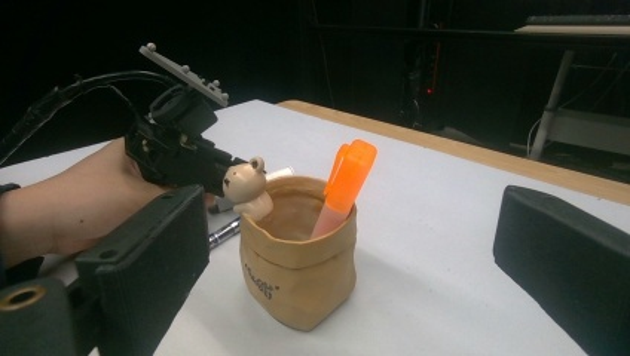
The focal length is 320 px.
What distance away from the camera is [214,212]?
335mm

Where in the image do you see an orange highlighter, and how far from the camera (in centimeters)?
[342, 184], 17.7 centimeters

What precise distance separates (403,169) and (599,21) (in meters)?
1.241

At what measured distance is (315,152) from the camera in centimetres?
45.8

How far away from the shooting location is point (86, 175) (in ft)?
0.827

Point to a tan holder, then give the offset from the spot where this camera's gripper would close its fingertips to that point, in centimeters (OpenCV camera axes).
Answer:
(297, 263), offset (-1.9, 4.1, 6.8)

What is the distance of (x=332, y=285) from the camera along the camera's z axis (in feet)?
0.656

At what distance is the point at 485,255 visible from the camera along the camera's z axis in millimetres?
267

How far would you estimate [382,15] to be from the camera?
1401mm

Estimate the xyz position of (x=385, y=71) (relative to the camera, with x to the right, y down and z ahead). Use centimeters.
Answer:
(33.1, -50.3, 152.7)

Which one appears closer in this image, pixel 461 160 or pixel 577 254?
pixel 577 254

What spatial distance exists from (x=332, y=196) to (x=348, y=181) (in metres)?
0.014

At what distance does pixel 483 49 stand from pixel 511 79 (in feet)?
0.742

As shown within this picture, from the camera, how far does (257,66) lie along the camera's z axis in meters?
1.337

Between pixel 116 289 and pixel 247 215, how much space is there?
0.457 feet

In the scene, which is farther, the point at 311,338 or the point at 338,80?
the point at 338,80

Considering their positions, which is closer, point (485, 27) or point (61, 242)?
point (61, 242)

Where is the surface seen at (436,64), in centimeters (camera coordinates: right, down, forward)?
(72.9, -68.8, 194.7)

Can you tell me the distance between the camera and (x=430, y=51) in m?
1.957
